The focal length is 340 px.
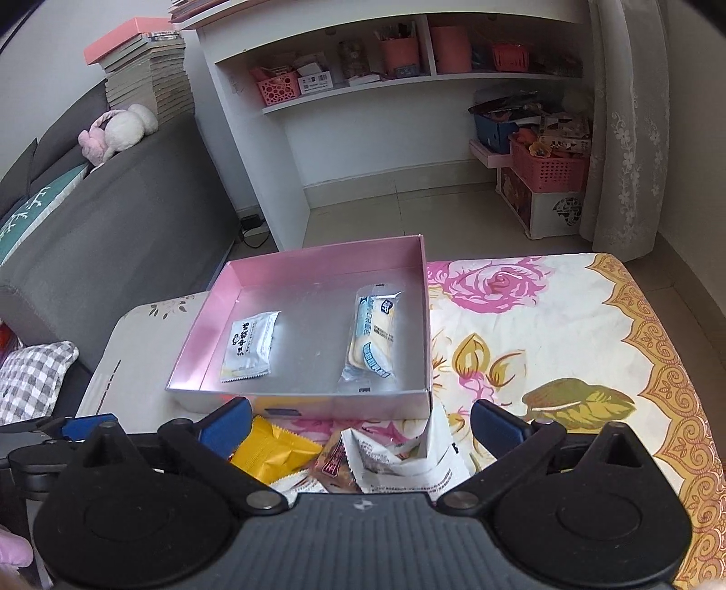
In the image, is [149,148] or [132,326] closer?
[132,326]

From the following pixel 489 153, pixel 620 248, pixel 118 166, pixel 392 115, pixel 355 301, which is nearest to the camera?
pixel 355 301

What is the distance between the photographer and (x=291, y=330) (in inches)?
14.56

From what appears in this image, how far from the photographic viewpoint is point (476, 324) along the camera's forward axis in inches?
12.89

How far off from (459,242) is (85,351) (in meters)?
0.971

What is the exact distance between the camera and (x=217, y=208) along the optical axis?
999 mm

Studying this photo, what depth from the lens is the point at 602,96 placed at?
18.02 inches

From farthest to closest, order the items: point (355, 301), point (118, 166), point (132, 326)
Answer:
point (118, 166), point (132, 326), point (355, 301)

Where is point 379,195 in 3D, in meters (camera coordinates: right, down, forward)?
(0.053, -0.466, 1.199)

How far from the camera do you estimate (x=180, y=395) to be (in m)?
0.290

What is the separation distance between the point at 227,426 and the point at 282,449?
0.506ft

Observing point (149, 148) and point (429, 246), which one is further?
point (429, 246)

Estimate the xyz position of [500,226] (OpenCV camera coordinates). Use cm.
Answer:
(42.0, -29.3, 96.1)

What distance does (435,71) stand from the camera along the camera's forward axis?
715 mm

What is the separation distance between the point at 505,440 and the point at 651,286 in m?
0.889

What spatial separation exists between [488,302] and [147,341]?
0.456 metres

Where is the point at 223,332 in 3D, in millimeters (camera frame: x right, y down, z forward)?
(-175, 15, 392)

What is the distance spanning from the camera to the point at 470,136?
102.3 cm

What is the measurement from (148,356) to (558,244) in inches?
39.79

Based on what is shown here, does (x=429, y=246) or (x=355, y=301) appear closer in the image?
(x=355, y=301)

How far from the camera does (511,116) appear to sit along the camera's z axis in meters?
0.777

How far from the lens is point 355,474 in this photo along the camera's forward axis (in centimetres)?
22.8

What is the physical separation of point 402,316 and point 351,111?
0.925 meters
